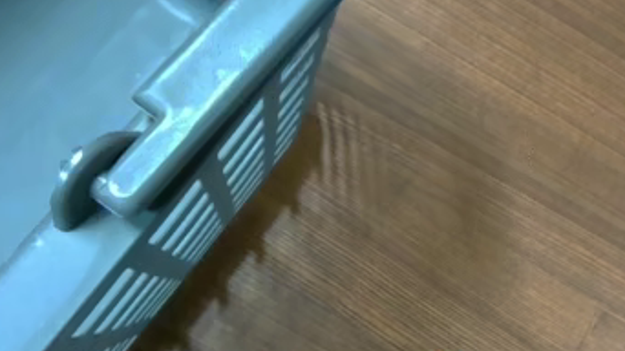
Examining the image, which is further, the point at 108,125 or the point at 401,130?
the point at 401,130

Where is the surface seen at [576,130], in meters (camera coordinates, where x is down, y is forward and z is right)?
(-0.034, 0.419, 0.196)

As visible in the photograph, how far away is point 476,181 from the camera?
16.06 inches

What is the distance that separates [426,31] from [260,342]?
24.8cm

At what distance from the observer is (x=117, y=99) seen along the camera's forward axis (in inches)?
15.36

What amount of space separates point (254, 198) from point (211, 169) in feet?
0.606

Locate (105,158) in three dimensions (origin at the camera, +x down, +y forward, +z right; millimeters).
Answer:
(-3, 119, -38)

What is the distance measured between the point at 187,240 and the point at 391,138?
0.611 ft

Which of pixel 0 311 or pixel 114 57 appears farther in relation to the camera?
pixel 114 57

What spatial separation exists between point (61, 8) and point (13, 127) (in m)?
0.080

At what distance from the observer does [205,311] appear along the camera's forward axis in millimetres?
384

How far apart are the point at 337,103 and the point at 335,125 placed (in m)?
0.016

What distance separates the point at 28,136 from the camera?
15.10 inches

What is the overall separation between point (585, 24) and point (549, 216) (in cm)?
16.0

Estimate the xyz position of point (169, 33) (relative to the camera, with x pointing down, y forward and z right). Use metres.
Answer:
(-0.088, 0.401, -0.087)

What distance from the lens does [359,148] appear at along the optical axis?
16.26 inches

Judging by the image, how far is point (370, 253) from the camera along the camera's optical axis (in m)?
0.394

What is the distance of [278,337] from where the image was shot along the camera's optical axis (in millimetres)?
380

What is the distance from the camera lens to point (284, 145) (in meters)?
0.364

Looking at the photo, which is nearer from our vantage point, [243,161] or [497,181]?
[243,161]

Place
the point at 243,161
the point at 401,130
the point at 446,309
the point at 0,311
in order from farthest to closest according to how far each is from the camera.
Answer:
the point at 401,130
the point at 446,309
the point at 243,161
the point at 0,311

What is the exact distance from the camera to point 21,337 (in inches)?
4.91

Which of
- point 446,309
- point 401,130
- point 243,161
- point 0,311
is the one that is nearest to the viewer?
point 0,311
